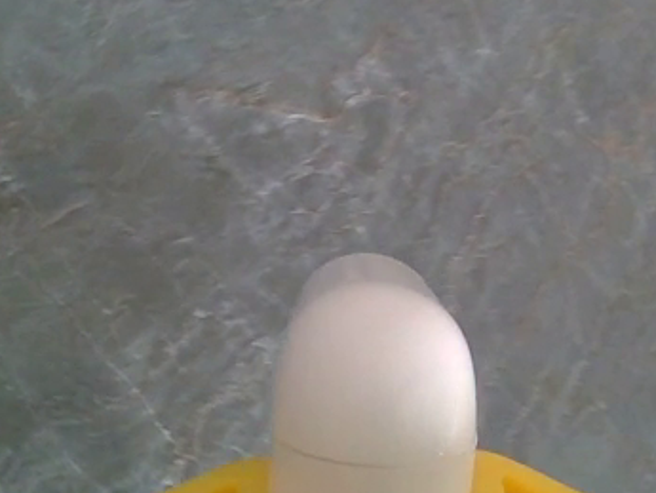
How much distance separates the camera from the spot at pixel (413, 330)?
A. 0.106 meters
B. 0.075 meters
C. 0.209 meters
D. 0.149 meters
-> B
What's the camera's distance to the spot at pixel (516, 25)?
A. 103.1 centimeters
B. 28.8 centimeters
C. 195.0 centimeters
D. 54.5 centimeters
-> B
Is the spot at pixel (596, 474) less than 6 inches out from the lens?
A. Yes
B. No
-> B
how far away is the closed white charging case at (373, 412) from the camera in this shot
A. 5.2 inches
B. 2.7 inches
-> B
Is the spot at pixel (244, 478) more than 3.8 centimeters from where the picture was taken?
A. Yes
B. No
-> A
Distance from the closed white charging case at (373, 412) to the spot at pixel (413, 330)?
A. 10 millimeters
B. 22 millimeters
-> A
